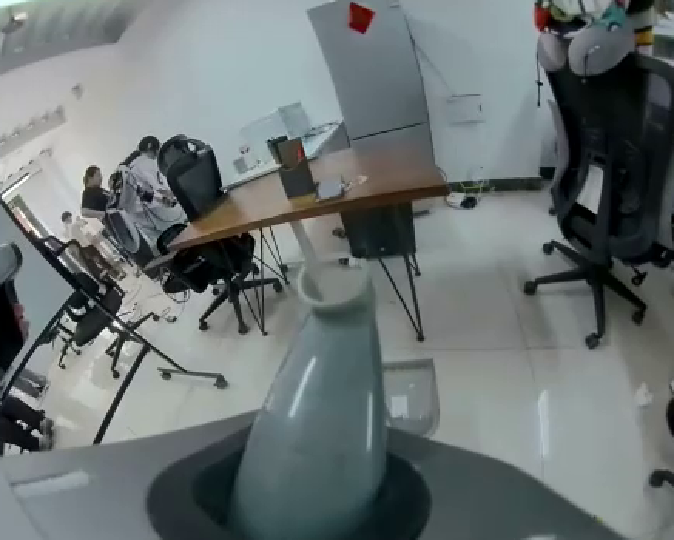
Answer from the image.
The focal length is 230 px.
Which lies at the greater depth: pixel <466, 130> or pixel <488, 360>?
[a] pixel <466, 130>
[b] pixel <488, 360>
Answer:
[a]
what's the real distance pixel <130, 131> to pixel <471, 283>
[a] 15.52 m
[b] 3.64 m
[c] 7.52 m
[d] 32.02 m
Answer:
[b]
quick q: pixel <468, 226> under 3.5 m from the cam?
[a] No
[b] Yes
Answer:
[b]
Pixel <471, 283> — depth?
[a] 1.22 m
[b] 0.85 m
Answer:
[a]
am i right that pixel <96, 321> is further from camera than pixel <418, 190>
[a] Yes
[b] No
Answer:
[a]
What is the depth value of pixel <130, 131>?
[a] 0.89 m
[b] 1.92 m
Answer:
[b]
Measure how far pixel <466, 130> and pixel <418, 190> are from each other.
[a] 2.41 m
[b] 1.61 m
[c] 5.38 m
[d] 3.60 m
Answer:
[b]
